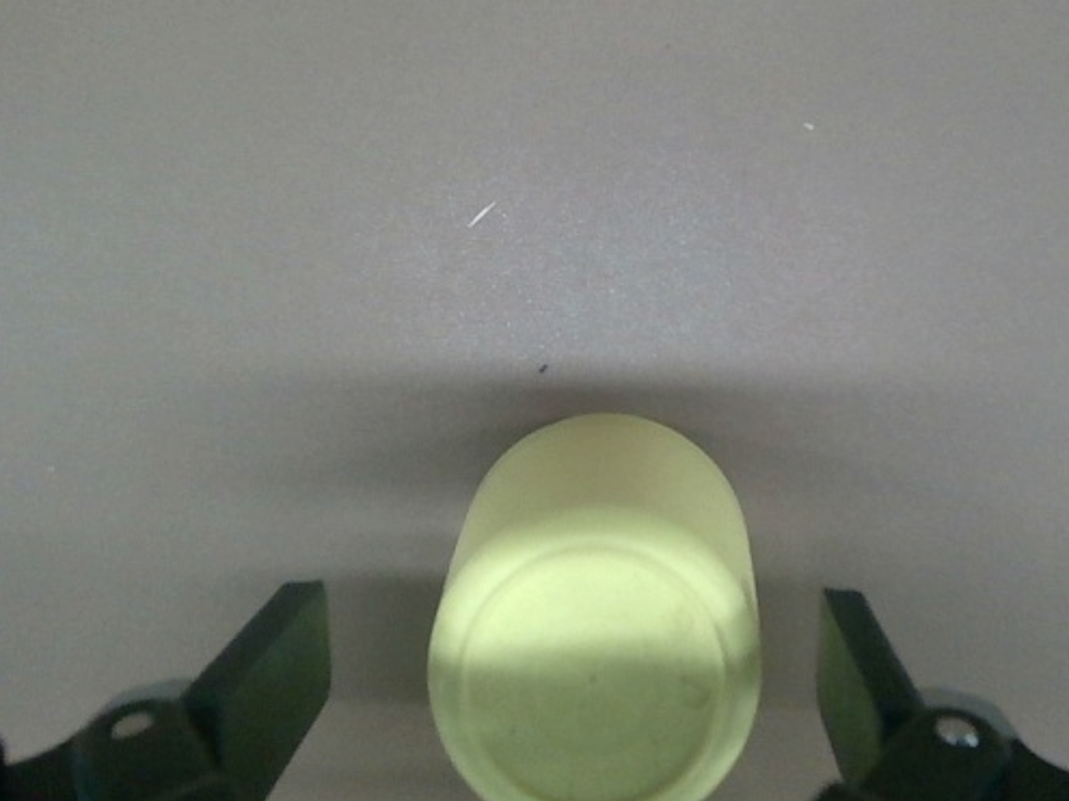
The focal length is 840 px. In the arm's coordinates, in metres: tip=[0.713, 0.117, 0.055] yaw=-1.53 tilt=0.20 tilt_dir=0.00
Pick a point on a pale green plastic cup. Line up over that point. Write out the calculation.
Pale green plastic cup: pixel (594, 646)
Going straight down, the gripper lands at: (581, 609)
Offset right in the image ≈ 0.003 m
Offset up in the image ≈ 0.001 m
Image right, in the arm's axes = (cos(yaw), sin(yaw)) = (cos(-1.53), sin(-1.53)) = (0.041, -0.999)
Image up, in the arm's axes = (-sin(yaw), cos(yaw)) = (0.999, 0.041)
Move = offset right · image right + offset up · image up = 0.003 · (0.041, -0.999) + 0.001 · (0.999, 0.041) = (0.001, -0.003) m
Target = tip + move = (0.713, 0.117) + (0.001, -0.003) = (0.714, 0.114) m
Distance to move = √(0.001² + (-0.003)²) = 0.003 m
Already lined up (within 0.02 m)? 0.003 < 0.02, so yes
